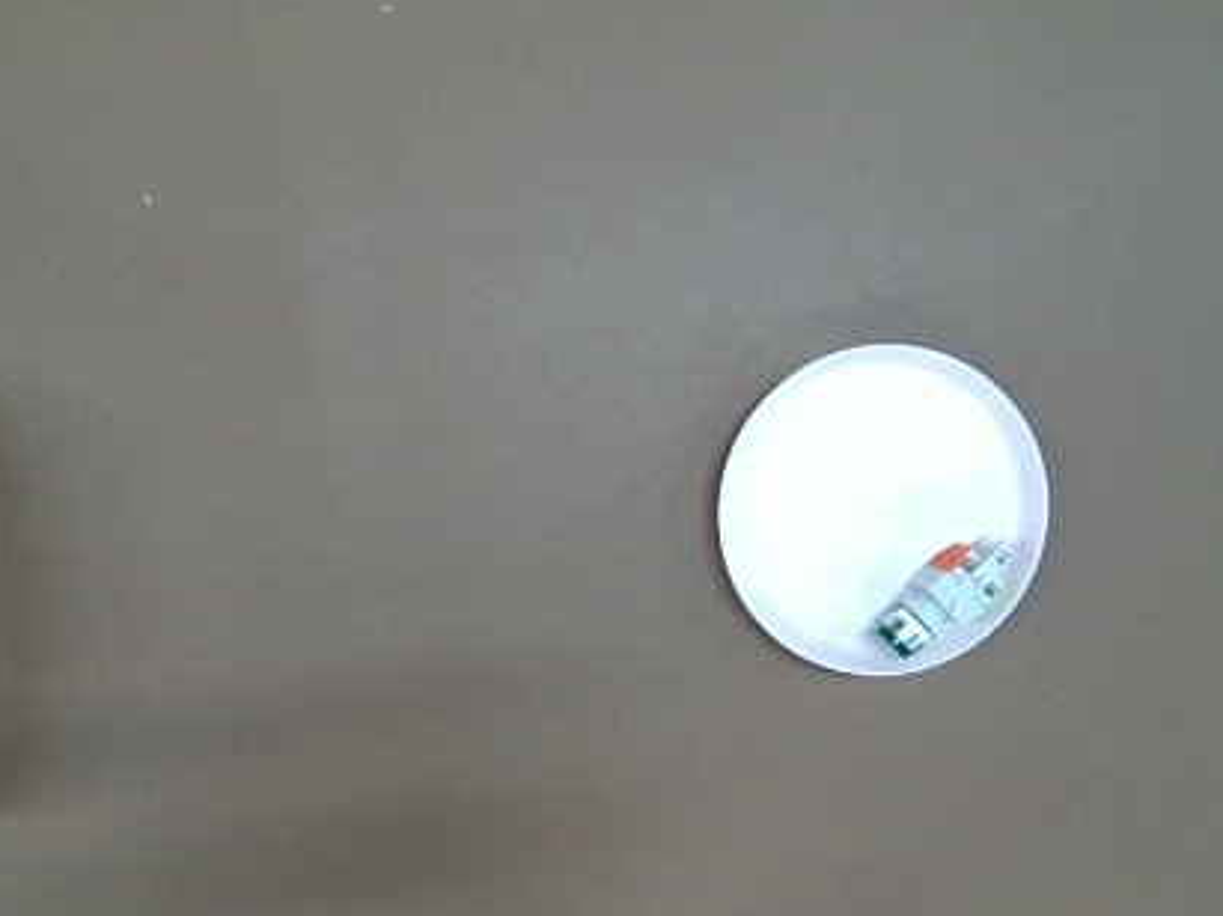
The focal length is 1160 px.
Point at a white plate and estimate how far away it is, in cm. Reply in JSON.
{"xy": [882, 456], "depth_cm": 64.7}
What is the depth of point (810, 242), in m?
0.64
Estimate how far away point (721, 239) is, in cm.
63.9
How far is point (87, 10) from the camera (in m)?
0.62
